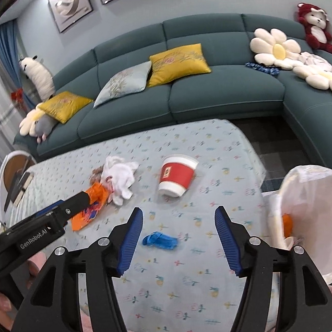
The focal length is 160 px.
How wide is the cup near (176, 176) from the gripper's point of view? Round it. Tell me briefly.
Answer:
It's about 7 cm across.
I'd like the distance from the camera to the blue scrap near (159, 239). Round it. Tell me briefly.
Answer:
The camera is 27 cm from the blue scrap near (159, 239).
Compute the depth of the tissue near (120, 176) in camera coordinates. Round it. Tell me briefly.
Answer:
Approximately 37 cm.
How far does the cup near (176, 176) lie from the point of view of this shot? Round it. Tell me briefly.
Answer:
Its depth is about 33 cm.
Quick check: how far is the blue scrap near (159, 239) from the cup near (176, 176)? Round it. Tell me briefly.
Answer:
About 13 cm apart.
